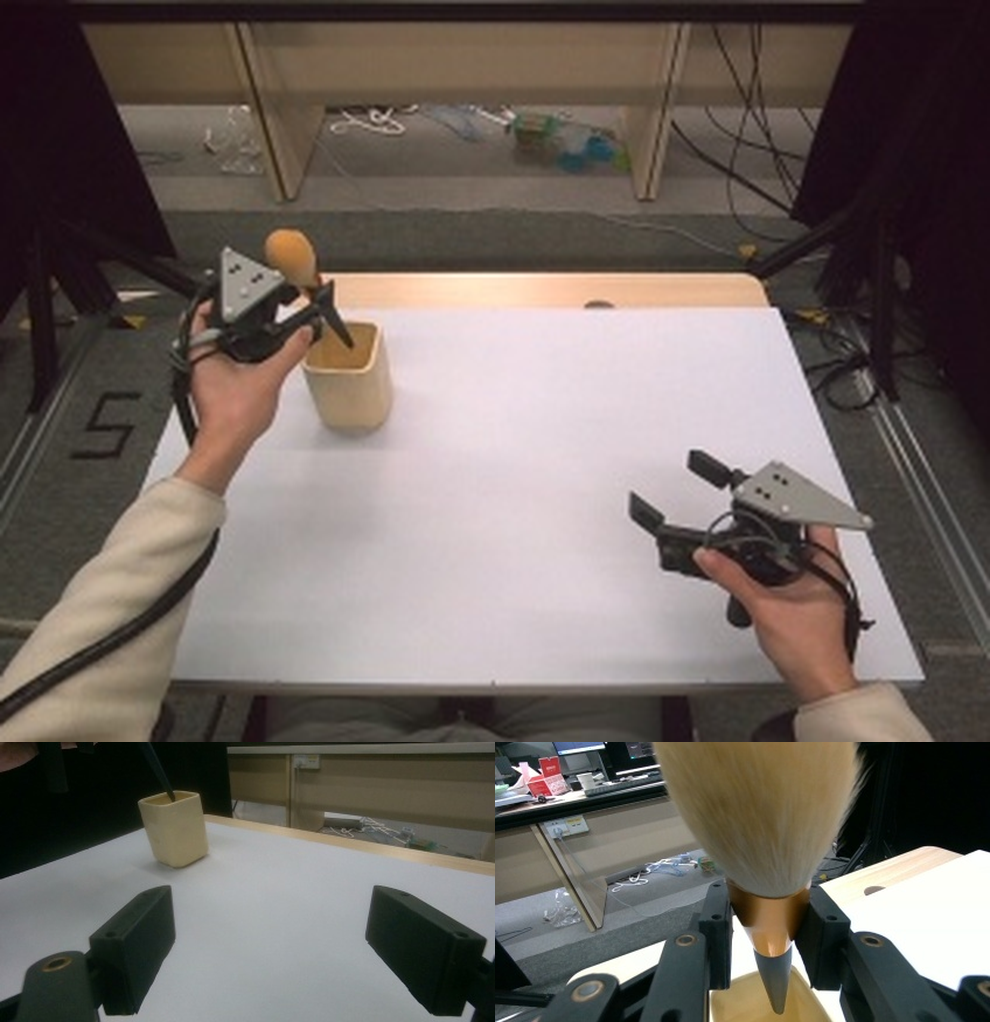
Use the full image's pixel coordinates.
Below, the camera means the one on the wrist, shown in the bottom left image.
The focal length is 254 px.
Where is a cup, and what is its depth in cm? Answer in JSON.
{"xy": [174, 827], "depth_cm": 38.7}
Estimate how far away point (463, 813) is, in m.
1.253
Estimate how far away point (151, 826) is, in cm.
40.1
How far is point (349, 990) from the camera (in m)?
0.219
